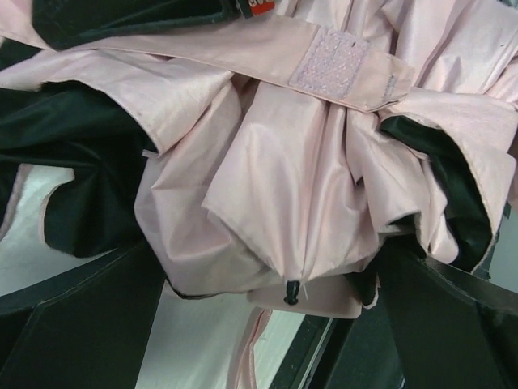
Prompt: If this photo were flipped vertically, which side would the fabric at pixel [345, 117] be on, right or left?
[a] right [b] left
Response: [a]

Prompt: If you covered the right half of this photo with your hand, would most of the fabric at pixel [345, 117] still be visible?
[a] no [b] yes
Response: [a]

